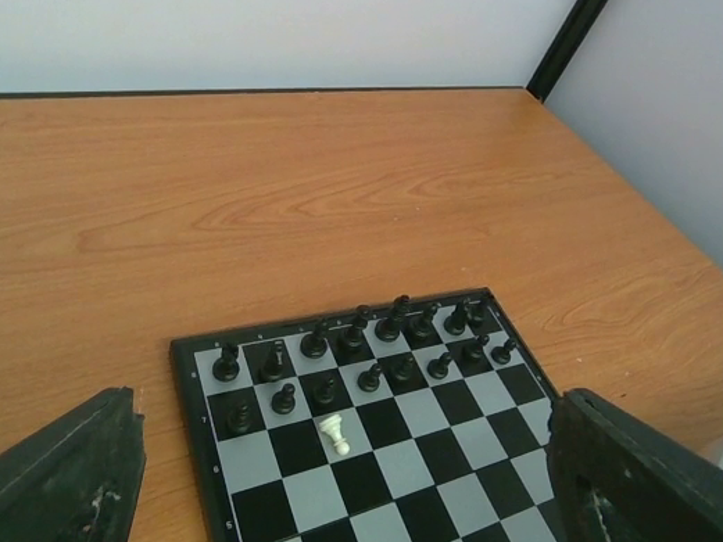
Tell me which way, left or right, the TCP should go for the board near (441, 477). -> Right.
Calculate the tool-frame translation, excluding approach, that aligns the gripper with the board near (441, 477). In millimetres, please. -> 63mm to the right; 225mm down.
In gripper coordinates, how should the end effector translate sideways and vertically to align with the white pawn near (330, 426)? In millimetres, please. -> 9mm to the left; 188mm down.
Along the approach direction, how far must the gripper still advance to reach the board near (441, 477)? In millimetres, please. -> Approximately 180mm.
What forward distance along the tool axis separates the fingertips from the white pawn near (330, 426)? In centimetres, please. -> Approximately 18.7cm.
